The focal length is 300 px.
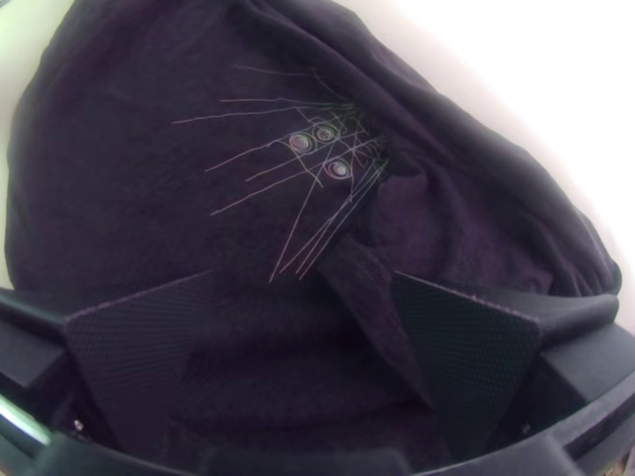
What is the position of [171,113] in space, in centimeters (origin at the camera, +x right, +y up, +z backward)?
(-9.8, 8.1, -17.3)

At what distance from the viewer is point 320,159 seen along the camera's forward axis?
0.18 metres

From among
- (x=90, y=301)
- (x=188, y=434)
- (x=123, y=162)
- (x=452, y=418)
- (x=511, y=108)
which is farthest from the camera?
(x=511, y=108)

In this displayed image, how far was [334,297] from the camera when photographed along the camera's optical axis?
0.505 feet

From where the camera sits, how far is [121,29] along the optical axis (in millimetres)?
185

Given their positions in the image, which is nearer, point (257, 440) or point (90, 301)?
point (90, 301)

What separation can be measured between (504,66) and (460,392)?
39.4 centimetres

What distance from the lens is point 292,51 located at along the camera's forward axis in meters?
0.21

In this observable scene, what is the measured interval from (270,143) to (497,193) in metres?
0.16

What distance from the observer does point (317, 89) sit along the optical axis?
0.661 ft

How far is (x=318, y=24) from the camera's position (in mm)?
207

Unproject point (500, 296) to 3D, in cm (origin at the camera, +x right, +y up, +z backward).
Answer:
(4.5, -1.6, -6.4)

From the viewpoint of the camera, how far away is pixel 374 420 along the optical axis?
132 mm

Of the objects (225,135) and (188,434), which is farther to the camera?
(225,135)

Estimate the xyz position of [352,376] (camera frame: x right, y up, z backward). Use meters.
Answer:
(0.018, -0.070, -0.140)

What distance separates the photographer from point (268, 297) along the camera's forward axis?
0.15m

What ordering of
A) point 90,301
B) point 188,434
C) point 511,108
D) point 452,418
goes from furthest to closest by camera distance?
1. point 511,108
2. point 188,434
3. point 452,418
4. point 90,301

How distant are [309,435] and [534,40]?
65.7 centimetres

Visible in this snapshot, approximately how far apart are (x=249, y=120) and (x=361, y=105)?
0.08 meters

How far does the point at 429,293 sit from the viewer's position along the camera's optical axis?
0.278ft

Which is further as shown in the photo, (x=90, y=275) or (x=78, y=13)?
(x=78, y=13)

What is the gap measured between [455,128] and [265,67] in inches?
5.87

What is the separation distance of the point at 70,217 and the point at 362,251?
0.17 m
